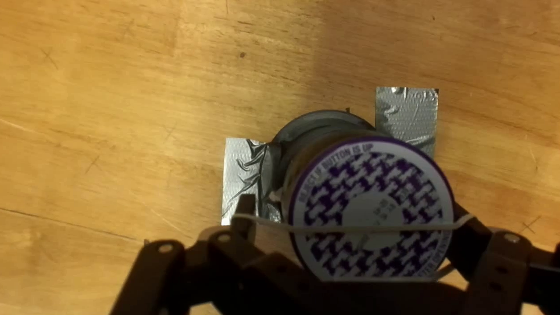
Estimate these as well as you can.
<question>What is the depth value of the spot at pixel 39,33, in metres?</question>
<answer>Depth: 0.258 metres.</answer>
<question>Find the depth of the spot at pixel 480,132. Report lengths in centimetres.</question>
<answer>25.8 centimetres, roughly.</answer>
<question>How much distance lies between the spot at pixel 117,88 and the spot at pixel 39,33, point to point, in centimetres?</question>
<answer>Best guess: 7.3 centimetres.</answer>
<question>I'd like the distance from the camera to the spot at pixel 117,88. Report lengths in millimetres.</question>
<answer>About 260 millimetres.</answer>
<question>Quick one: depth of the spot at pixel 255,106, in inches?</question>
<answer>It's roughly 10.2 inches from the lens.</answer>
